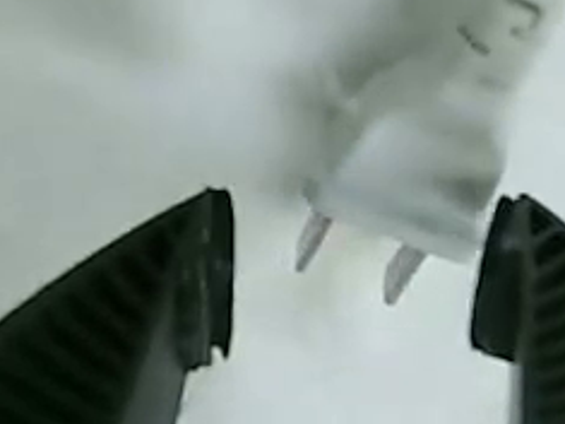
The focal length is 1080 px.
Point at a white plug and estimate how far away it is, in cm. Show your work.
Location: (419, 143)
Opposite edges: (354, 99), (506, 150)
Size in the image = sqrt((506 - 354)^2 + (150 - 99)^2) = 160 px
Actual size ≈ 1.8 cm
Depth = focal length * actual size / size in the image = 1080 * 1.8 / 160 = 12.2 cm
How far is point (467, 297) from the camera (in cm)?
15.3
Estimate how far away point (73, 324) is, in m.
0.104
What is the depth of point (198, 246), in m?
0.118
